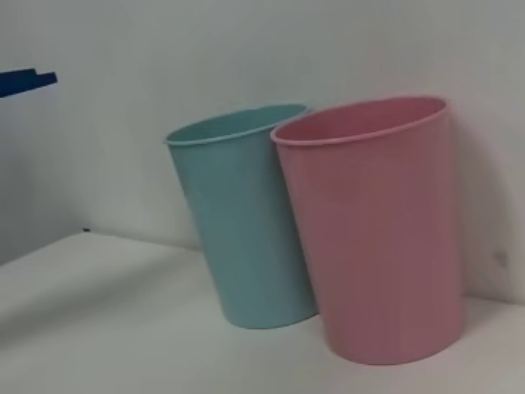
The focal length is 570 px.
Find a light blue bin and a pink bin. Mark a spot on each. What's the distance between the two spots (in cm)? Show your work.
Light blue bin: pixel (246, 222), depth ≈ 58.9 cm
Pink bin: pixel (376, 237), depth ≈ 48.2 cm
Gap in the image plane ≈ 12.9 cm
Depth gap = 58.9 - 48.2 = 10.7 cm
Straight-line distance = √(gap in the image plane² + depth gap²) = √(12.9² + 10.7²) = 16.8 cm
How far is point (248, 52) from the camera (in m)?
0.678
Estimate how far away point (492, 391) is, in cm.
48.1
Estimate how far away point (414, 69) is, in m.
0.559
